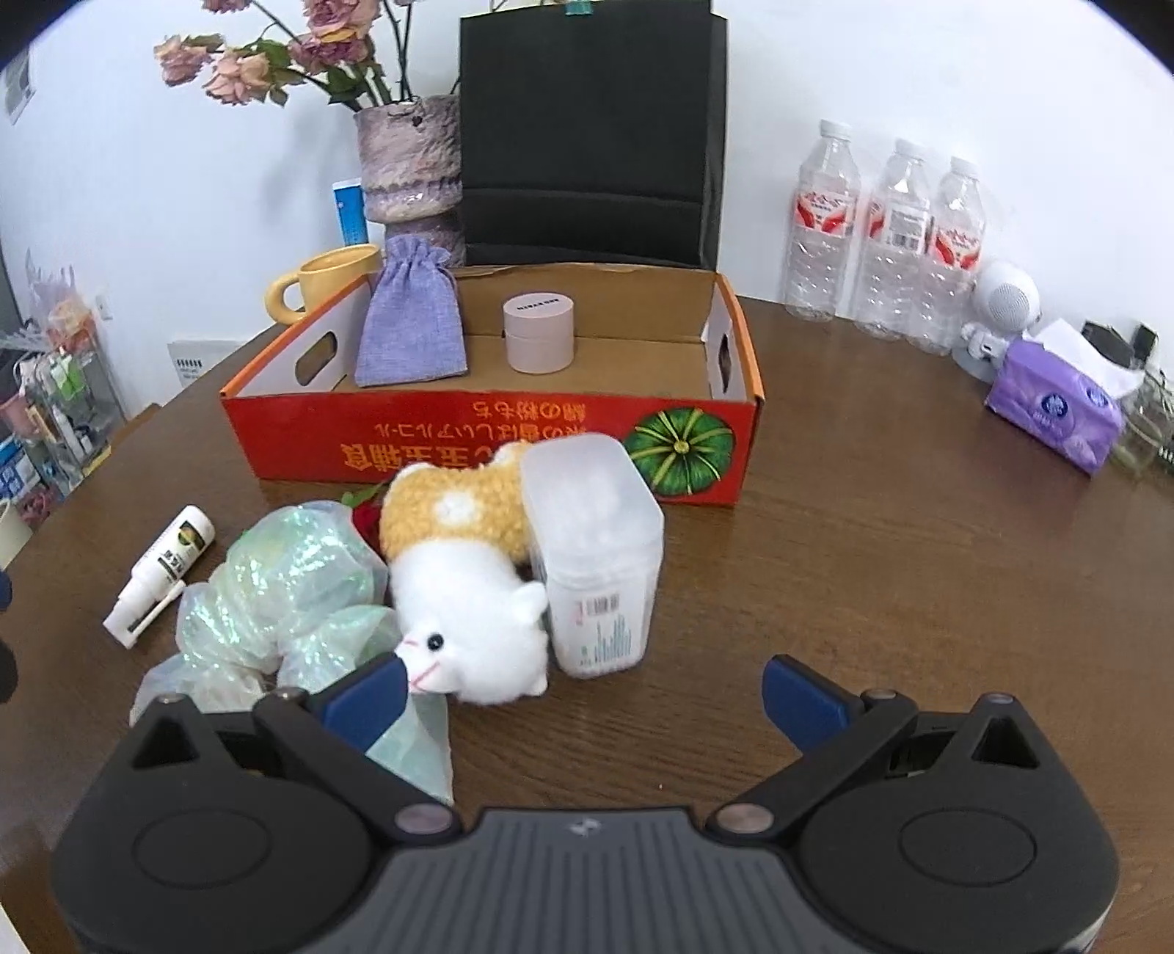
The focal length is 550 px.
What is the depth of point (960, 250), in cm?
39.9
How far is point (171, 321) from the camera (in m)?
0.95
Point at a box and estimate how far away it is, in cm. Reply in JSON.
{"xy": [662, 372], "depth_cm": 42.5}
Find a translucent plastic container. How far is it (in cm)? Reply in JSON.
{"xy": [596, 521], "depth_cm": 18.8}
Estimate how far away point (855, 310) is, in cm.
52.4
